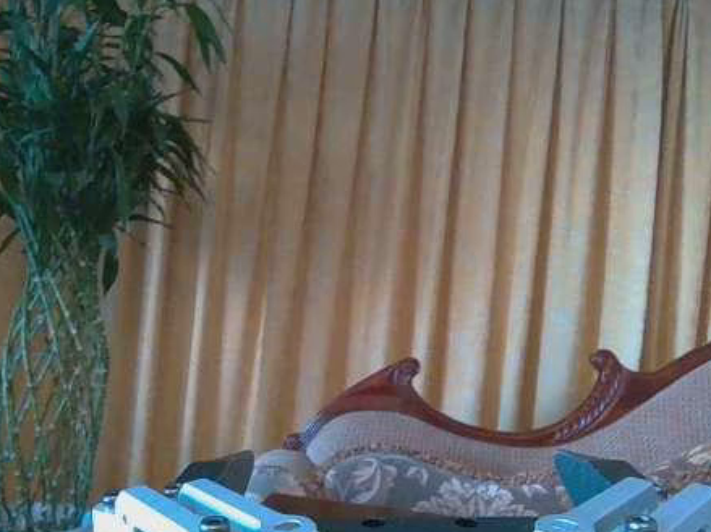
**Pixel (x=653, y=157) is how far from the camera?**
Depth: 2308mm.

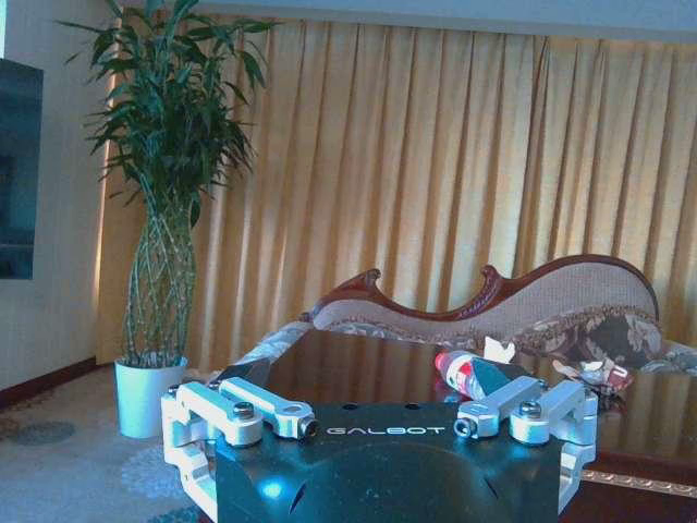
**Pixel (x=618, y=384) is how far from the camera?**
Depth: 712mm.

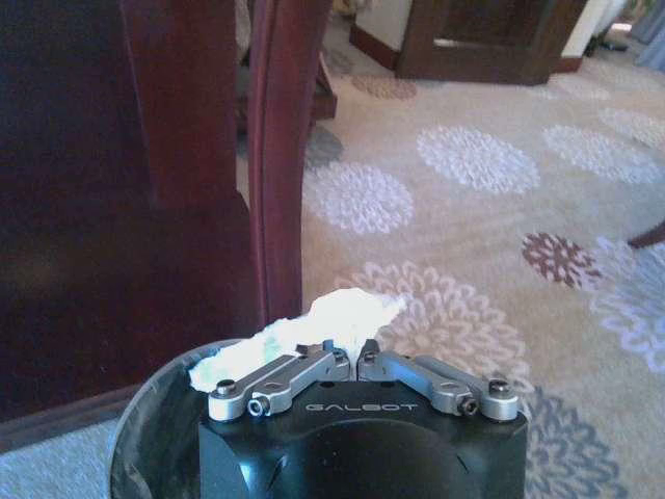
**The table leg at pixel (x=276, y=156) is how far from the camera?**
Depth: 514mm.

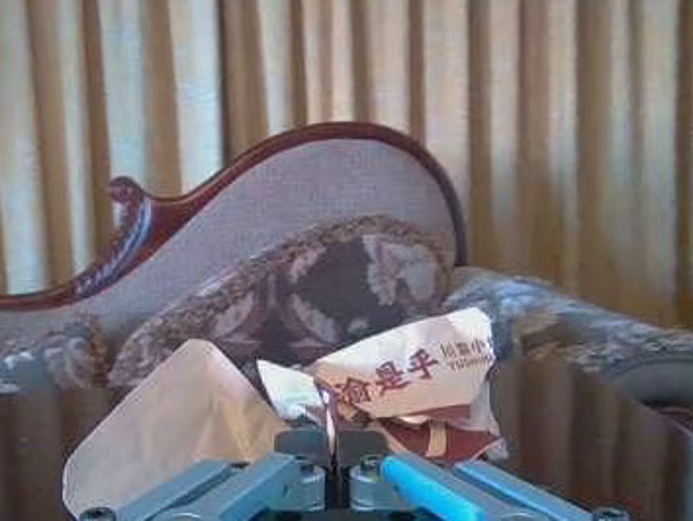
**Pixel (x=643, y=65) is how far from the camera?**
Depth: 2540mm.

